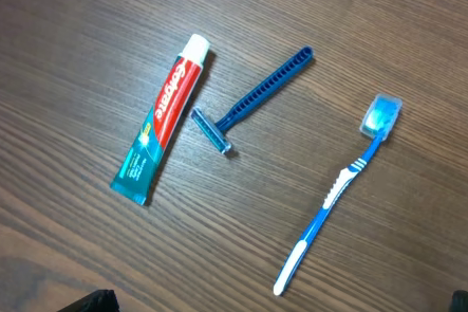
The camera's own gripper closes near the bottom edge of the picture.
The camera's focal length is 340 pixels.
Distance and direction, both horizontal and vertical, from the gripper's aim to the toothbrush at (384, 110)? 8.1 cm right, 0.5 cm up.
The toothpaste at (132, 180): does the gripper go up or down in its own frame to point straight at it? Down.
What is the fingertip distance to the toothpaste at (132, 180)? 22.5 cm.
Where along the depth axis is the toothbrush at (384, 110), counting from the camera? 27.8 cm.
